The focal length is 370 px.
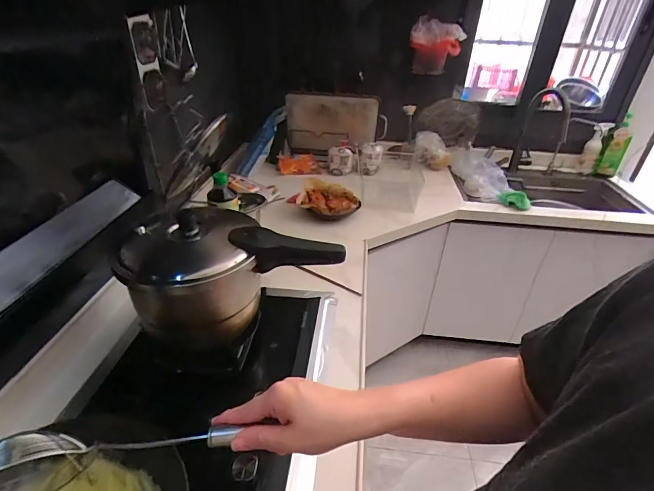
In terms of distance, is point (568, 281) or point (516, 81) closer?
point (568, 281)

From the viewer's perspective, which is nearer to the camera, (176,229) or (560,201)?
(176,229)

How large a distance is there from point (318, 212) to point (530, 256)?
918 mm

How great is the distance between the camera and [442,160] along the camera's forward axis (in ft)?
5.511

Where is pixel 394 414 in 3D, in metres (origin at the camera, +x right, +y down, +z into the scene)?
(0.065, 0.163, 0.354)

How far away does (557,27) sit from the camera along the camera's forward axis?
5.182ft

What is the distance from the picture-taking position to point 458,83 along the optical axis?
208.5 cm

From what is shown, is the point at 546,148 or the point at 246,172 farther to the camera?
the point at 546,148

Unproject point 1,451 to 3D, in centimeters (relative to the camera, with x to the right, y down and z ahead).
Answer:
(-31.3, 19.8, 35.3)

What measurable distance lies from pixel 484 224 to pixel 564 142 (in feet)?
2.218

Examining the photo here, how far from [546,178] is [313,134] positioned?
44.46 inches

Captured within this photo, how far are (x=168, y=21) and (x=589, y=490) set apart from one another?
123.4cm

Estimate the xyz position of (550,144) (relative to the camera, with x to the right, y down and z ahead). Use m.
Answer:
(1.117, -0.504, 1.832)

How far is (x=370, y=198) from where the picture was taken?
1510 millimetres

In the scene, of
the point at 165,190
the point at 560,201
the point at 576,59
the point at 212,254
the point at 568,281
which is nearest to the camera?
the point at 212,254

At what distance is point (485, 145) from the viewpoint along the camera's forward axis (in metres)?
1.754

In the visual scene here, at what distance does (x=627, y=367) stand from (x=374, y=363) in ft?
5.065

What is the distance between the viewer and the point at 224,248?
2.104ft

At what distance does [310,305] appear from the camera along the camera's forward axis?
2.999 feet

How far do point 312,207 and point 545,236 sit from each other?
0.916 m

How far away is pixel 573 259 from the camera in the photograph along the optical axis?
4.850ft

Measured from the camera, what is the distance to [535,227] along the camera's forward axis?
1397mm

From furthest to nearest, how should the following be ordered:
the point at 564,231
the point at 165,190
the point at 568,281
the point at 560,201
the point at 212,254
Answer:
the point at 560,201 > the point at 568,281 > the point at 564,231 > the point at 165,190 > the point at 212,254
